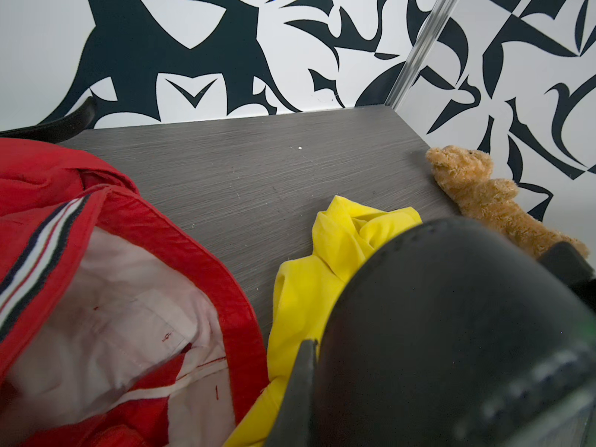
In this image, the depth of point (201, 176) is roughly 0.42 meters.
Of point (154, 61) and point (554, 200), the one nearer the lens is point (154, 61).
Point (366, 105) is more remote from the camera than point (364, 136) by 0.11 meters.
The straight-line distance between point (366, 105) and point (215, 148) is 0.50 meters.
Seen from the camera, point (215, 148) lies at a depth of 0.46 meters.
The camera sees point (251, 237) at a depth of 0.37 meters.
